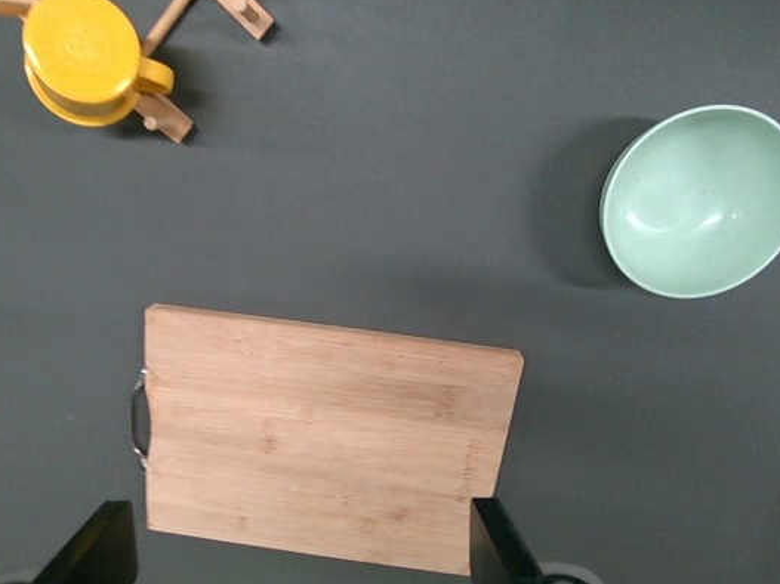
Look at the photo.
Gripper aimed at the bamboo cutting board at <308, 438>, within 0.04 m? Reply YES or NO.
NO
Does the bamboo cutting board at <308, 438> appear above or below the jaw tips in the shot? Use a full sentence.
In the shot, the bamboo cutting board at <308, 438> is above the jaw tips.
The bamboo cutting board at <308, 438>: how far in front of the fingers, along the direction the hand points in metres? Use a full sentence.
The fingertips would draw even with the bamboo cutting board at <308, 438> after a forward move of 0.362 m.
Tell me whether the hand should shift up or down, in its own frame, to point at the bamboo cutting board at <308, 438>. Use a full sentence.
In the gripper frame, pointing straight at the bamboo cutting board at <308, 438> requires the gripper to move down.
